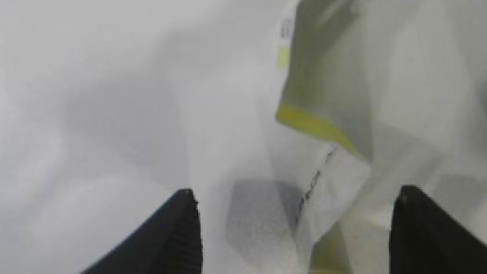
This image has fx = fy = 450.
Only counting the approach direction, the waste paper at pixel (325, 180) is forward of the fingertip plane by 1.5 cm.
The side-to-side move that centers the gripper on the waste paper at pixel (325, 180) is 1.0 cm right.
